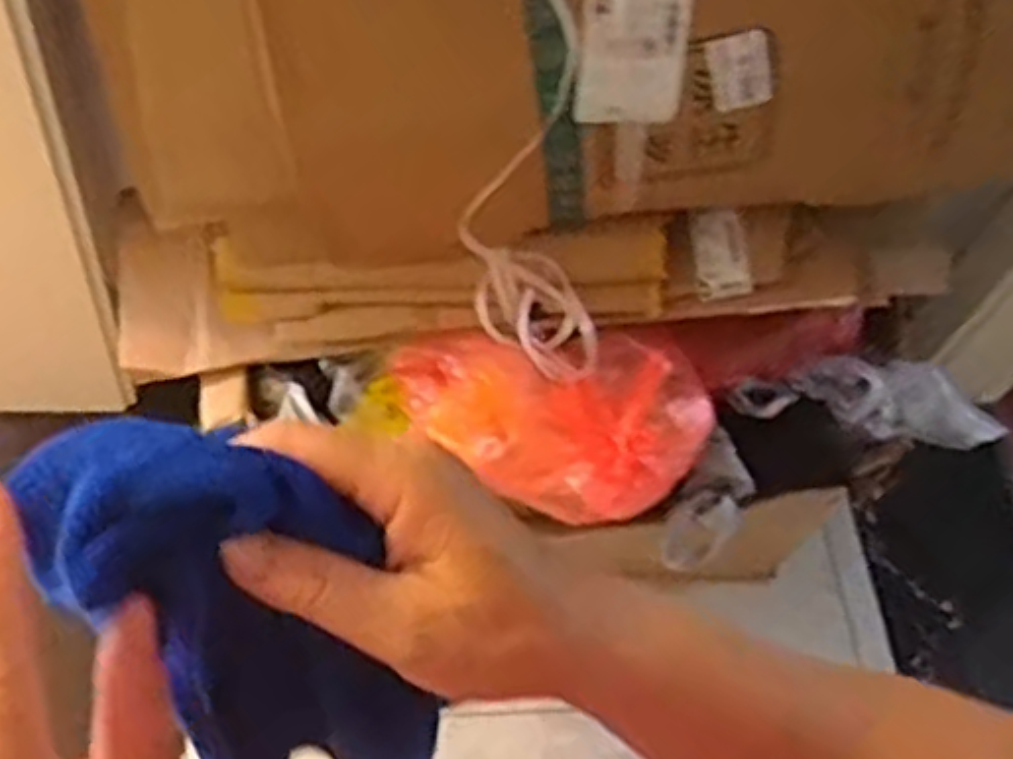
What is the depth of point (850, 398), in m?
1.095
